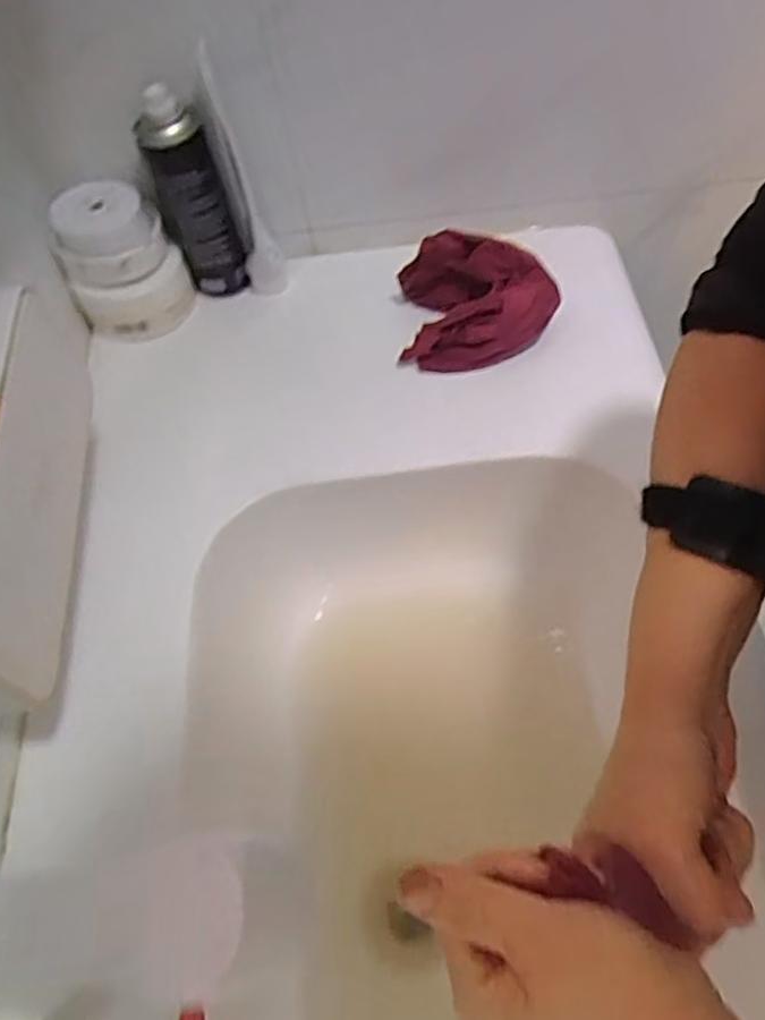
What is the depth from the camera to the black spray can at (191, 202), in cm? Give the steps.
Opposite edges: (154, 83), (225, 296)
Physical size across the view ≈ 18.6 cm
Size in the image = √((225 - 154)² + (296 - 83)²) = 225 px
Focal length ≈ 750 px
Depth = focal length · physical size / size in the image = 750 · 18.6 / 225 = 62.0 cm
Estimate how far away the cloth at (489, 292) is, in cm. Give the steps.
Opposite edges: (401, 292), (560, 293)
Physical size across the view ≈ 13.2 cm
Size in the image = √((560 - 401)² + (293 - 292)²) = 159 px
Depth = focal length · physical size / size in the image = 750 · 13.2 / 159 = 62.3 cm
